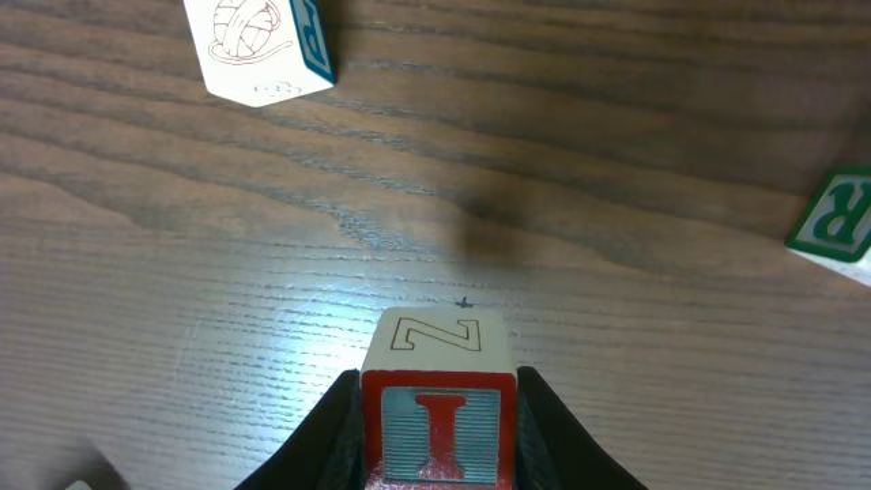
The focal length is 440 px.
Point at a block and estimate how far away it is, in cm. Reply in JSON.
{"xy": [440, 374], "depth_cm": 8.0}
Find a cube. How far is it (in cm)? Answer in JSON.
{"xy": [830, 238], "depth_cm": 12.8}
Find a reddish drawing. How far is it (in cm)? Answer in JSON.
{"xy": [410, 325], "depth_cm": 10.0}
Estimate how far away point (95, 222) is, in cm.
16.9
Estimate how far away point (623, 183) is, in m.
0.148
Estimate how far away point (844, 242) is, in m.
0.123
